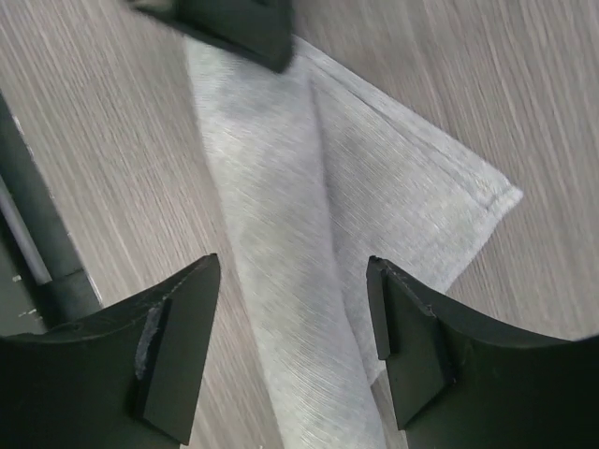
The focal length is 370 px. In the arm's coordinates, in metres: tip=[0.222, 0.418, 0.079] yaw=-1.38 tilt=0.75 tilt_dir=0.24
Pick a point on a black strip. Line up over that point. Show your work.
Black strip: at (37, 234)
Going straight down, the gripper lands at: (298, 246)
Error right in the picture ≈ -0.161 m
Error up in the picture ≈ 0.001 m
Picture right, in the arm's axes = (cos(yaw), sin(yaw)) = (cos(-1.38), sin(-1.38)) = (0.190, -0.982)
Picture up, in the arm's axes = (-sin(yaw), cos(yaw)) = (0.982, 0.190)
Move = error right × picture right + error up × picture up = -0.161 × (0.190, -0.982) + 0.001 × (0.982, 0.190) = (-0.030, 0.158) m
New position = tip + move = (0.222, 0.418) + (-0.030, 0.158) = (0.192, 0.576) m
Distance to move = √((-0.030)² + 0.158²) = 0.161 m
Lined up before moving (within 0.02 m)? 0.161 ≥ 0.02, so no
